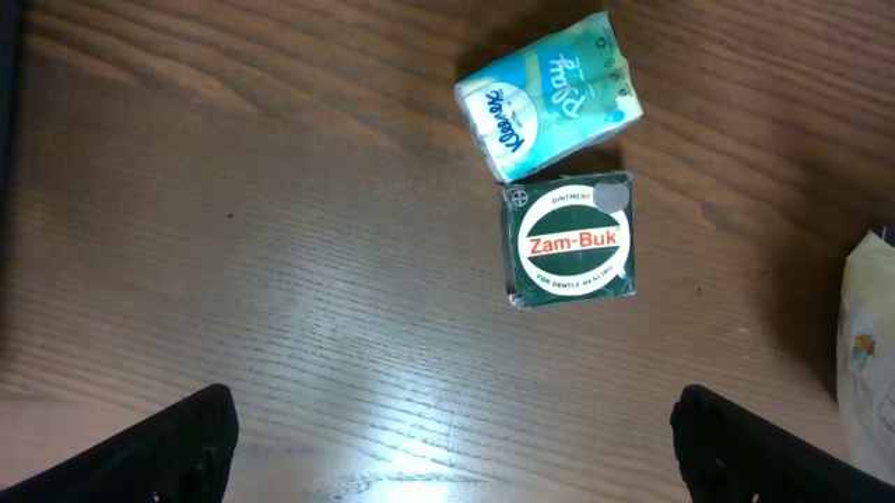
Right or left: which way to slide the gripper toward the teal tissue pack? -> Right.
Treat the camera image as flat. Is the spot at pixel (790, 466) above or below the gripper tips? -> Below.
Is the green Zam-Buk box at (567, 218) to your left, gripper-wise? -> No.
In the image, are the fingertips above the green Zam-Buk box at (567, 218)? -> No.
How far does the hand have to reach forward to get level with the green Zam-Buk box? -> Around 0.136 m.
